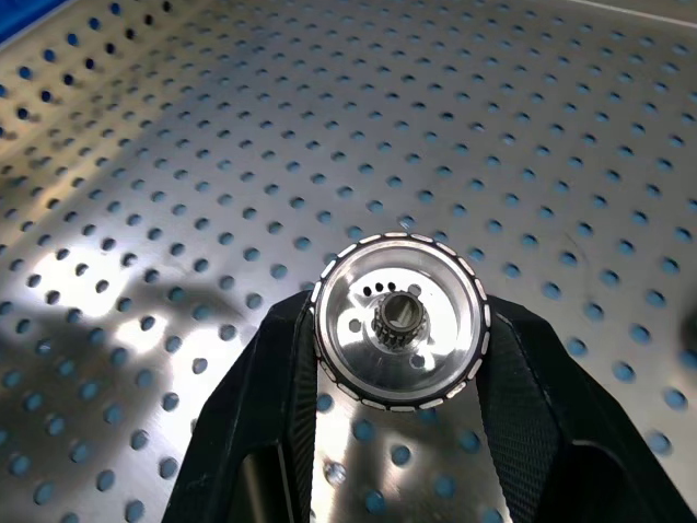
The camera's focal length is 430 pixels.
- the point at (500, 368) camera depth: 8.2 centimeters
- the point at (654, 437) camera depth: 13.0 centimeters
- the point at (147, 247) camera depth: 18.3 centimeters
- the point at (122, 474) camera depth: 13.9 centimeters
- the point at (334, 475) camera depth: 13.2 centimeters
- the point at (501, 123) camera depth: 19.9 centimeters
